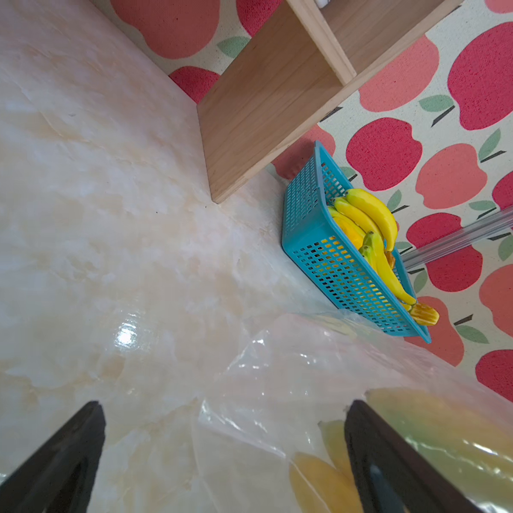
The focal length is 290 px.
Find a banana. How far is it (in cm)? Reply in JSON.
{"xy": [362, 200], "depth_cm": 57.6}
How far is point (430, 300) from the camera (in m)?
0.800
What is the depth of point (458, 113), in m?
0.572
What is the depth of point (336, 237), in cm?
42.8
